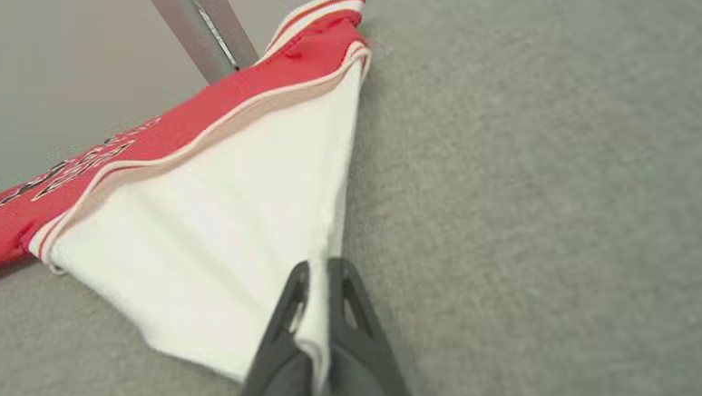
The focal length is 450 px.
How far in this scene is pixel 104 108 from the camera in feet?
1.86

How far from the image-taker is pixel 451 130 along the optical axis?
149 mm

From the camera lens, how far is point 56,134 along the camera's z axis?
57.8 cm

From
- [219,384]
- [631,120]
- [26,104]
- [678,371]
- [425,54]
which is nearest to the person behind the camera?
[678,371]

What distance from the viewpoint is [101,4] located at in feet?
1.61

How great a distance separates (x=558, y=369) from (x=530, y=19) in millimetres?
140

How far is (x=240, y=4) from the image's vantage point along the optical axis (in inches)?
20.55

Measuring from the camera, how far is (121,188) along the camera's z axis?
0.571ft

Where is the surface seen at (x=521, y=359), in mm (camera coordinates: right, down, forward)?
(34, 32, 91)

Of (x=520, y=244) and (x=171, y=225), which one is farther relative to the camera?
(x=171, y=225)

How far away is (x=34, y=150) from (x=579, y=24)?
2.200ft

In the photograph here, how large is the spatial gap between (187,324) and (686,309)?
11.1 cm

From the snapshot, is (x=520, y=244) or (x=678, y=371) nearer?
(x=678, y=371)

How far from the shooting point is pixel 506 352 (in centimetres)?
9.3

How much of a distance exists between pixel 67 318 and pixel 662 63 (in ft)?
0.67

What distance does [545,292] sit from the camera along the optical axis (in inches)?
3.90

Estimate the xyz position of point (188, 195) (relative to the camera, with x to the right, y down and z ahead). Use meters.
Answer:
(-0.058, -0.001, 0.157)

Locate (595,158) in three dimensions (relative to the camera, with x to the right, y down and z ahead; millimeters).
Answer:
(62, -10, 121)

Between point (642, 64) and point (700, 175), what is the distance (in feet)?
0.16

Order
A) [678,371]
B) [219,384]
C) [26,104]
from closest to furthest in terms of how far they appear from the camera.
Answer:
[678,371] < [219,384] < [26,104]

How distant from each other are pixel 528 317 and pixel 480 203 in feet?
0.12

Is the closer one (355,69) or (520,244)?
(520,244)

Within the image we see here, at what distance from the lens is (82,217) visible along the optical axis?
0.17 meters
